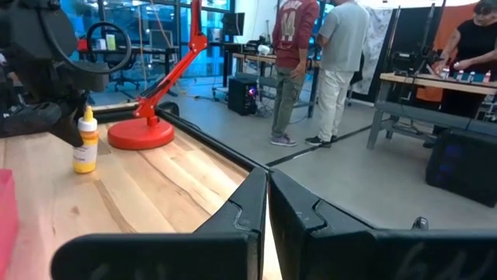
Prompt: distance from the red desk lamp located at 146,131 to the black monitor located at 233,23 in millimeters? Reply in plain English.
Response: Best guess: 3515 mm.

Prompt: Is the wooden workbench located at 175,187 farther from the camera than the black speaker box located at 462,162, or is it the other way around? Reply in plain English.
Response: I'd go with the black speaker box.

